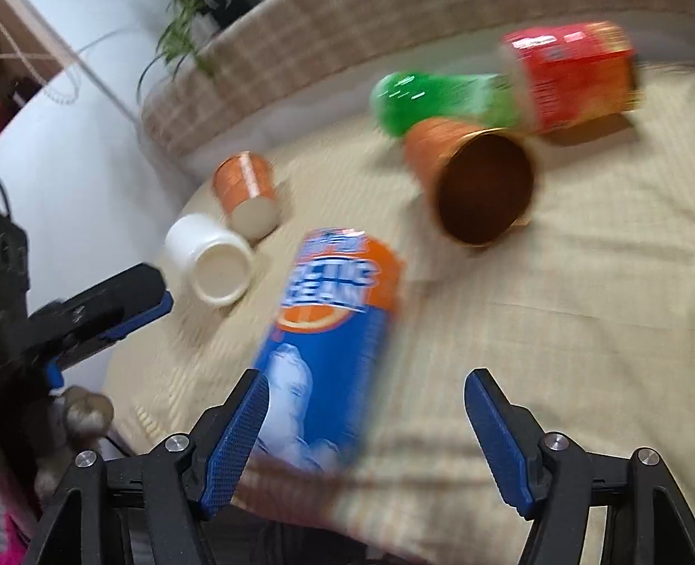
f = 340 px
Operator: Compare the depth of point (494, 428) and point (285, 224); which is closer to the camera?
Robot: It looks like point (494, 428) is nearer.
Operator: Compare point (126, 426) with point (154, 250): which one is closer to the camera?
Robot: Point (126, 426), it seems.
Operator: Guess how far point (562, 31) is from the lens.
Robot: Close to 157 mm.
